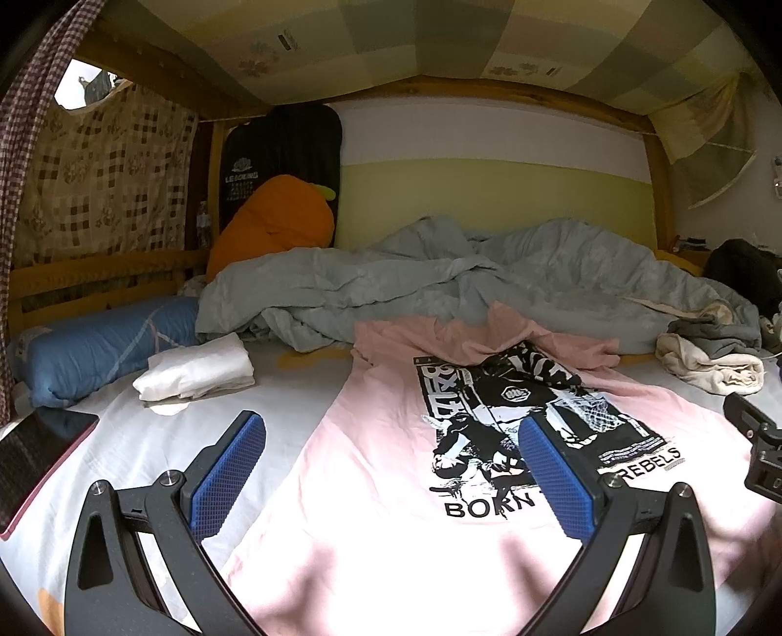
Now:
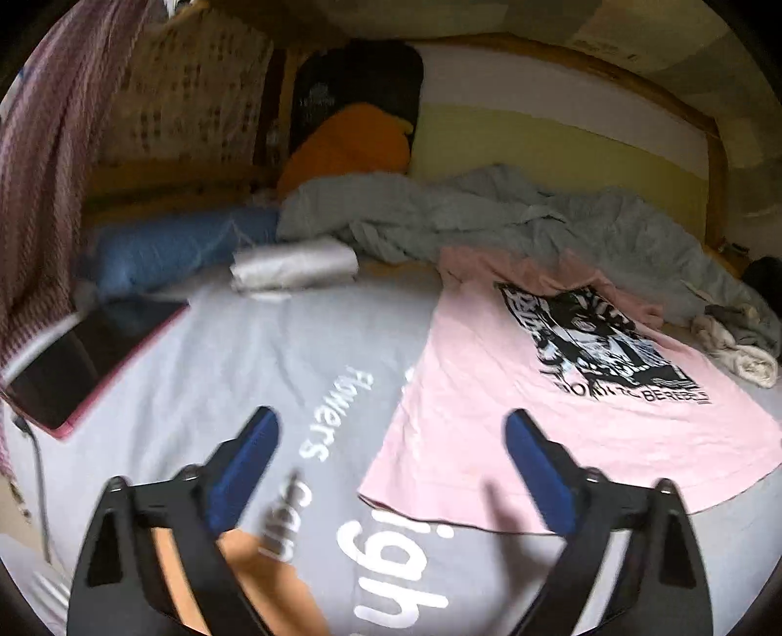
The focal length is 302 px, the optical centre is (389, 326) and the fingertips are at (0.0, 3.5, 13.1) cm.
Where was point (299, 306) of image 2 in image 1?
[190, 420]
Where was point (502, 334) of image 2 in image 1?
[392, 439]
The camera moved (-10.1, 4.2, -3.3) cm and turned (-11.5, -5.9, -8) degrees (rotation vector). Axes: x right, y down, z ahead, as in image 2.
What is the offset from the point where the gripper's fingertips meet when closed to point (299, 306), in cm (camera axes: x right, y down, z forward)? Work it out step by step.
Match in image 1: (190, 420)
Lens distortion: too large to triangulate
Depth: about 34.1 cm
Right of the camera: about -10.5 cm
Down from the camera: about -2.3 cm
Offset = (right, down, depth) - fingertips = (-10.5, -2.3, 34.1) - (0.0, 3.5, 13.1) = (-10.5, -5.8, 21.0) cm
If I closed now, would that point be between the fingertips? no
